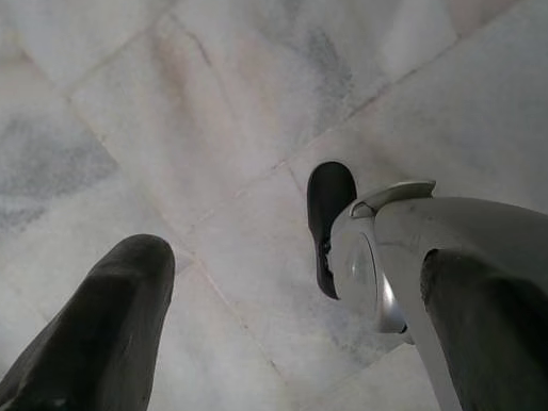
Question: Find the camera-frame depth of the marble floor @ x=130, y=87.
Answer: Approximately 62.4 centimetres.

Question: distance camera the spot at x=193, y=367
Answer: Maybe 66.0 centimetres.

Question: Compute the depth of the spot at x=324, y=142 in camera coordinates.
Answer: The depth is 62.9 centimetres.

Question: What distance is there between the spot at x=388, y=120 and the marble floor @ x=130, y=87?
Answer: It comes to 37.2 centimetres.

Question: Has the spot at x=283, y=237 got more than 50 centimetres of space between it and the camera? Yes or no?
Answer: Yes.

